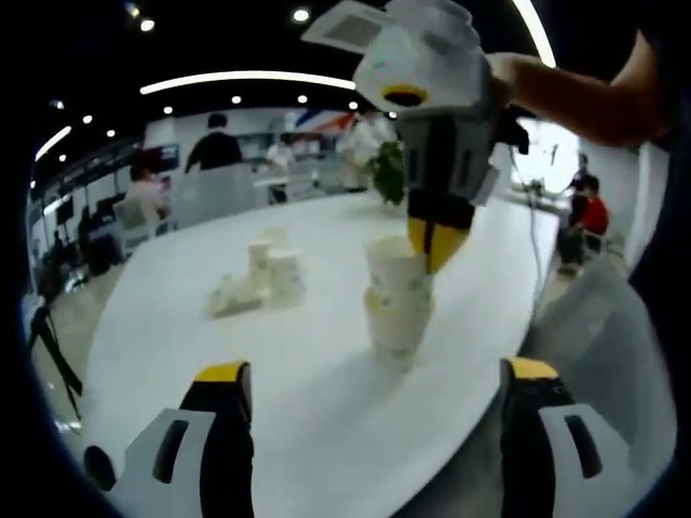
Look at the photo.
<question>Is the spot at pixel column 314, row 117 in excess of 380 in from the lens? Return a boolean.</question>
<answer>False</answer>
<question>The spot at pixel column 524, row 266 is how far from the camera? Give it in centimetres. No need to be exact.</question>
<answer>The camera is 50 cm from the spot at pixel column 524, row 266.</answer>
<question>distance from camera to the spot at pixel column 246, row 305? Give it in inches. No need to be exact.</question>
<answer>That's 13 in.</answer>
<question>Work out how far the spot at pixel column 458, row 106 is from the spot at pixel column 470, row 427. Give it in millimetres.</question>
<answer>That's roughly 263 mm.</answer>
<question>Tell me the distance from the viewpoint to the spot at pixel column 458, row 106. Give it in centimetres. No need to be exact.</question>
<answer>The spot at pixel column 458, row 106 sits about 11 cm away.</answer>
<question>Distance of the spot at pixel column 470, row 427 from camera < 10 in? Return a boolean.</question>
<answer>True</answer>
